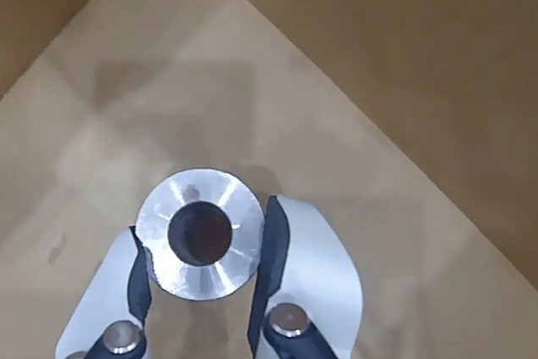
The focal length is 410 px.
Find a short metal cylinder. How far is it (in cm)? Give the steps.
Location: (198, 245)
Endpoints: (199, 169), (199, 300)
Size in pixels = 300 - 169 = 131 px
True size ~ 3.5 cm
Depth = focal length * true size / size in pixels = 410 * 3.5 / 131 = 11.0 cm
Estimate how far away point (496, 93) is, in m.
0.099
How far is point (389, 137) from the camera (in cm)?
17.3
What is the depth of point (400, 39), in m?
0.112
